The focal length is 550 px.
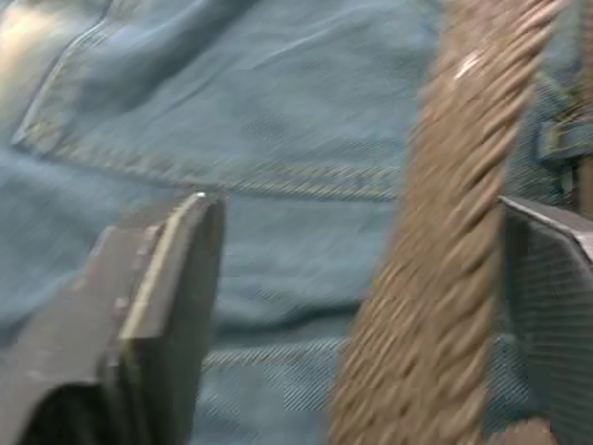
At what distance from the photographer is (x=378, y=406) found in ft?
0.288

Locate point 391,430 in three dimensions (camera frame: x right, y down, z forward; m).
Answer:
(0.014, 0.031, 0.083)

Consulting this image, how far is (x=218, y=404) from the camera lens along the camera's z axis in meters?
0.162

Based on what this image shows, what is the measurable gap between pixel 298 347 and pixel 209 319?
0.086 meters

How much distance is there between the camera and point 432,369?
78mm

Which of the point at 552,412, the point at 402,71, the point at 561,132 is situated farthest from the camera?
the point at 402,71

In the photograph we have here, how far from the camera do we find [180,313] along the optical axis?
6.7 centimetres

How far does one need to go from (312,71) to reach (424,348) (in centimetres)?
15.7

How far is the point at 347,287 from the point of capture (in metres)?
0.170

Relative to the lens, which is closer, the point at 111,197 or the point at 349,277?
the point at 349,277

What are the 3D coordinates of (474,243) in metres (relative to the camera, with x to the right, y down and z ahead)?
(0.026, 0.003, 0.078)

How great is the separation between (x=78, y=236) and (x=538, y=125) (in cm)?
16.3

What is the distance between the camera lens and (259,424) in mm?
156

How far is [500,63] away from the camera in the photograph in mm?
86

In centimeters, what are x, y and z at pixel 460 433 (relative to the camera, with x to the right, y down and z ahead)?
(2.2, 2.8, 7.3)

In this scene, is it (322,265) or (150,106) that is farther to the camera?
(150,106)

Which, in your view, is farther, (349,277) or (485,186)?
(349,277)

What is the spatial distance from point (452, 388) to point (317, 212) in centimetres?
11.4

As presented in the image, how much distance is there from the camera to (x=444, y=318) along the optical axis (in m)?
0.078

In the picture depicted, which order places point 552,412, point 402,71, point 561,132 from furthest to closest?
point 402,71 > point 561,132 > point 552,412

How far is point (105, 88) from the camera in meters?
0.231

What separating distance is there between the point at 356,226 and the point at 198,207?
0.341 ft

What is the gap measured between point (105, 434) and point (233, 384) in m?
0.109
